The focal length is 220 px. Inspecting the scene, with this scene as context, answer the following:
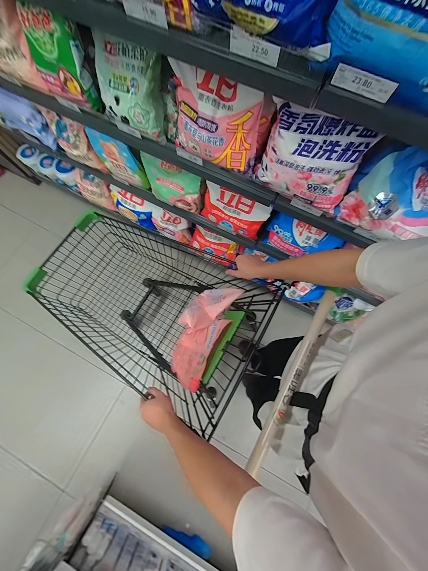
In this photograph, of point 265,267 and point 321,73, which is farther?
point 265,267

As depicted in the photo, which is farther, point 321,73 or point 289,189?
point 289,189

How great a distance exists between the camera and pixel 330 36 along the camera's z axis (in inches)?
13.80

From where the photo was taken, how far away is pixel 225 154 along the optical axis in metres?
0.645

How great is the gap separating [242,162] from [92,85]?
0.594m

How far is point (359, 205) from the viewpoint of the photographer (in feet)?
1.963

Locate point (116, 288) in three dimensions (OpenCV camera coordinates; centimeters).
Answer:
(-45.4, 1.2, 101.1)

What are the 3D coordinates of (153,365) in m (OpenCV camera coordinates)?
(-0.246, 0.326, 0.878)

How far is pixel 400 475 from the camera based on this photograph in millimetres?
196

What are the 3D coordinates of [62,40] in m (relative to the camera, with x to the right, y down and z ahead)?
(-0.443, -0.715, 0.633)

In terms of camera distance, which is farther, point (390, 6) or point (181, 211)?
point (181, 211)

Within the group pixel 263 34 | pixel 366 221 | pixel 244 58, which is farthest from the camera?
pixel 366 221

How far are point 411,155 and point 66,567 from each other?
1524 millimetres

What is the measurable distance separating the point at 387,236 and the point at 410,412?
56.1cm

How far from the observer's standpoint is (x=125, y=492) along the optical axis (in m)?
1.247

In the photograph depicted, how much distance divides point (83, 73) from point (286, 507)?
1161mm

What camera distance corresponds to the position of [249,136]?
0.606 m

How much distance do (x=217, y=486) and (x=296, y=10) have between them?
0.736 meters

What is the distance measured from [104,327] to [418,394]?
0.975 meters

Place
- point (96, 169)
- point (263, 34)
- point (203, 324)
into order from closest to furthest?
point (263, 34)
point (203, 324)
point (96, 169)

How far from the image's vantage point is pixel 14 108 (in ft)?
3.265

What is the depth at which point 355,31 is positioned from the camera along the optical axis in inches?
12.69

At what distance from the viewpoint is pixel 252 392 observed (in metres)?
0.890
